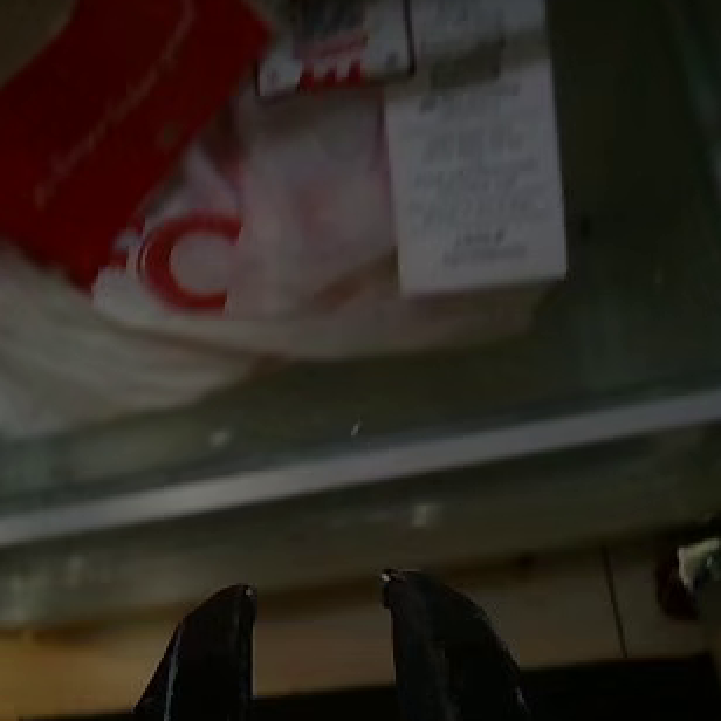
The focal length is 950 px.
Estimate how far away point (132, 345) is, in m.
0.260
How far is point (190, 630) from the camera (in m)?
0.096
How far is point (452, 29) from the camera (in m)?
0.222
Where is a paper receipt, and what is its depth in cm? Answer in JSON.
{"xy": [474, 165], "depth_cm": 21.9}
